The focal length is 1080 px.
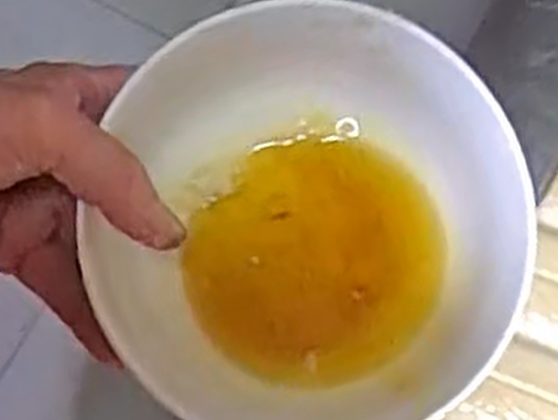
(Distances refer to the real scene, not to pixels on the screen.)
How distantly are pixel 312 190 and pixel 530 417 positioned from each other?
14.1 cm

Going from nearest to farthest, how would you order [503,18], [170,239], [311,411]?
[170,239]
[311,411]
[503,18]

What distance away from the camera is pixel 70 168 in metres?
0.334

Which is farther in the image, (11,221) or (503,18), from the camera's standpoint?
(503,18)

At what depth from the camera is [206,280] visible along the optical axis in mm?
419

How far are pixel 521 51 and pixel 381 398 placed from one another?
0.219 m

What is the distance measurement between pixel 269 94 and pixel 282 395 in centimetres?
11.0

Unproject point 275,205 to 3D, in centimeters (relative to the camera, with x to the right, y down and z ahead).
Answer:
(-0.1, -0.2, 41.8)

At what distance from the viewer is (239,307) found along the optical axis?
417 millimetres

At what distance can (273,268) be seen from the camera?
418mm

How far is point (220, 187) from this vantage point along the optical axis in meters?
0.418

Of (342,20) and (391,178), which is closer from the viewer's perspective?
(342,20)

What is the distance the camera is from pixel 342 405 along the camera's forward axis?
0.381m

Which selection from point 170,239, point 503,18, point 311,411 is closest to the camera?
point 170,239

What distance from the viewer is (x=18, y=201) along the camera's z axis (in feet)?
1.236

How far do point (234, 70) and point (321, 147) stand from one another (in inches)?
1.88

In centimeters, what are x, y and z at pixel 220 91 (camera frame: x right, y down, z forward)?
(-2.2, -4.3, 39.7)

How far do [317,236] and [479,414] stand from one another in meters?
0.113

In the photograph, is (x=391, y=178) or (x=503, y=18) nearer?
(x=391, y=178)

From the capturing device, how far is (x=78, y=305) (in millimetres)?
373

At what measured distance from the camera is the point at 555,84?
1.673 feet

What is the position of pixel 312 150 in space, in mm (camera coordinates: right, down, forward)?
(13, -23, 416)

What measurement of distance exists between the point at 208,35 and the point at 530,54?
8.51 inches
